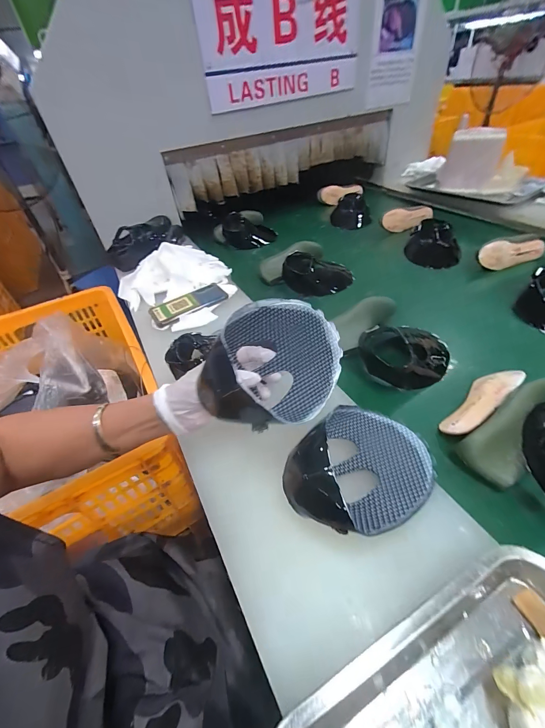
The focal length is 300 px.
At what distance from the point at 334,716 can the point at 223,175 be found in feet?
3.77

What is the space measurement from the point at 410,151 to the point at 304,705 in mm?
1471

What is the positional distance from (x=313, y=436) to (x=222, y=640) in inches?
10.08

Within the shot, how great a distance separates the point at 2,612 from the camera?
0.19 metres

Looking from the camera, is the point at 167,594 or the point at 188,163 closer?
the point at 167,594

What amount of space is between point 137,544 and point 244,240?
847mm

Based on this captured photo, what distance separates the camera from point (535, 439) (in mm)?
365

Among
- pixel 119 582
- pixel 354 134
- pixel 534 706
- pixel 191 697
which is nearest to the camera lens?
pixel 534 706

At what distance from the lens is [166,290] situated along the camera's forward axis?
0.72 meters

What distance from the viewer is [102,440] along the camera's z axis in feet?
1.07

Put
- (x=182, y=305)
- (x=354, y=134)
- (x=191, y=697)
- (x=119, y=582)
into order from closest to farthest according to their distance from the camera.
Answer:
(x=191, y=697)
(x=119, y=582)
(x=182, y=305)
(x=354, y=134)

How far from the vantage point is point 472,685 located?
231mm

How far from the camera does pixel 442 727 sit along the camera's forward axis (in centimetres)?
21.7

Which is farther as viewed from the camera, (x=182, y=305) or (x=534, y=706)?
(x=182, y=305)

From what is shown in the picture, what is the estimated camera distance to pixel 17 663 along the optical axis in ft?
0.60

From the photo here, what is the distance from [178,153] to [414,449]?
3.248ft

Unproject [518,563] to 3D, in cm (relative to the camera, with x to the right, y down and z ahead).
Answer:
(22.1, 17.9, 27.0)

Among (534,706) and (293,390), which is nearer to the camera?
(534,706)

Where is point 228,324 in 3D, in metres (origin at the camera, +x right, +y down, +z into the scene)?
(-0.046, -0.042, 0.317)

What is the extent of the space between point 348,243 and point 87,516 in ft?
3.10

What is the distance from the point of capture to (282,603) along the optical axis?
28.3 centimetres

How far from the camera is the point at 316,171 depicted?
3.479 feet

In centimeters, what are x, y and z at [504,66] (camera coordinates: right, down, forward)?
(132.0, -169.5, 171.0)
